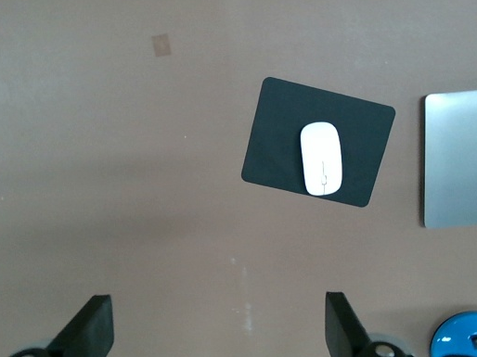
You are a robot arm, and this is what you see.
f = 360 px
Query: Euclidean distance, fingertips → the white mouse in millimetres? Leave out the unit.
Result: 403
